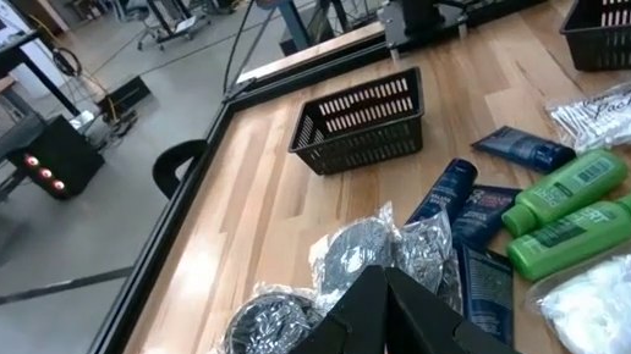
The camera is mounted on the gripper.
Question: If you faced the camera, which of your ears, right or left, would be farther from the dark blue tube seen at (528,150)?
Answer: right

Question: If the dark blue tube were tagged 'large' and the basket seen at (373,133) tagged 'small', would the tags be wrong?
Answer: yes

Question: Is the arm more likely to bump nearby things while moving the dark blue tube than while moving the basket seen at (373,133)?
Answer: no

